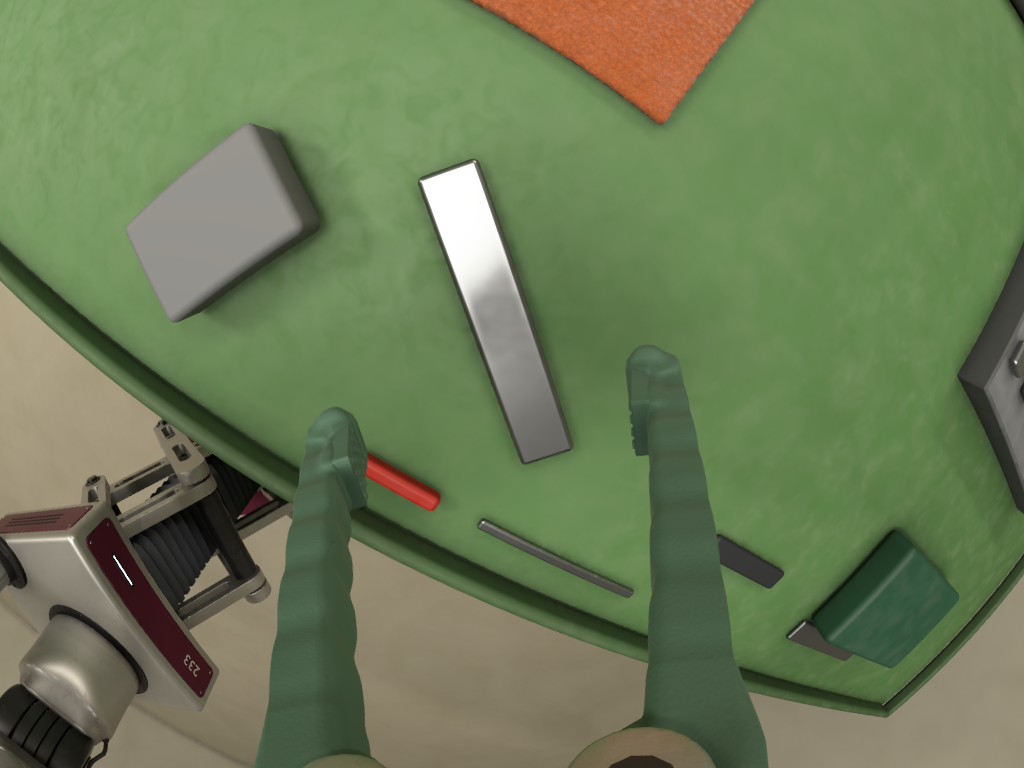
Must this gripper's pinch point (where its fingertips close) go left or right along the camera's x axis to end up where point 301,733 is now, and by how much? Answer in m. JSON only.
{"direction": "left", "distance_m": 0.023}

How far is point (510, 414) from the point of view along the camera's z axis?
40.8cm

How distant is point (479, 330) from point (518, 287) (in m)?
0.05

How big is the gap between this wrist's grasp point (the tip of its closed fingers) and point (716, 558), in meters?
0.11

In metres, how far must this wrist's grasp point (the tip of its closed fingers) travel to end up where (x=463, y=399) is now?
0.24

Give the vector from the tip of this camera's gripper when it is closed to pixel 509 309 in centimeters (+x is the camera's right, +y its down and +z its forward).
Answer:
(0.5, -6.7, 20.4)

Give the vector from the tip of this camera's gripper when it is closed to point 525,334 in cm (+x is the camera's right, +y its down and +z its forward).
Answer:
(1.8, -4.8, 21.2)

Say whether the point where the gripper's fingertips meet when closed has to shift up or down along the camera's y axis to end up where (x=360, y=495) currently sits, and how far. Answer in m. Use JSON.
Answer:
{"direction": "down", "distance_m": 0.026}

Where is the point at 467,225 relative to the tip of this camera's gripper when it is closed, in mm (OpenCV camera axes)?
(-27, -129, 181)

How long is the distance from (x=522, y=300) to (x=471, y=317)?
0.139ft

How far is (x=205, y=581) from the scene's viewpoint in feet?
5.13

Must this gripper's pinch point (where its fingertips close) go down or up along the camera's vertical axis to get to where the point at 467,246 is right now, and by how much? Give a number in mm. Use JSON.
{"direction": "up", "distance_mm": 113}

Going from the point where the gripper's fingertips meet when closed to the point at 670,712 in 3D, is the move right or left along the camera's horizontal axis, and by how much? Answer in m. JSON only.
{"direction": "right", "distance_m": 0.027}

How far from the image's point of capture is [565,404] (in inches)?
16.47

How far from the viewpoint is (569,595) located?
0.50 metres

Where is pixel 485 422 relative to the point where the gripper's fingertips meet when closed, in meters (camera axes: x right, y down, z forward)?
(-0.016, 0.025, 0.248)

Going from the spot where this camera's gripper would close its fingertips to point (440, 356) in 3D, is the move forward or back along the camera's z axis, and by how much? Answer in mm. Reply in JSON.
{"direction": "forward", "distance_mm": 226}

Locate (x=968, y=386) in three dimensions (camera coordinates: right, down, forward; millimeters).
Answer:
(573, 3, 417)

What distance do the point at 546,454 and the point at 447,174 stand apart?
248mm

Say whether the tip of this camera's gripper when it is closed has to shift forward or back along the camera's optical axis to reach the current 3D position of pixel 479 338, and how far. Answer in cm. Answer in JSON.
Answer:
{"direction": "forward", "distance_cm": 21.2}
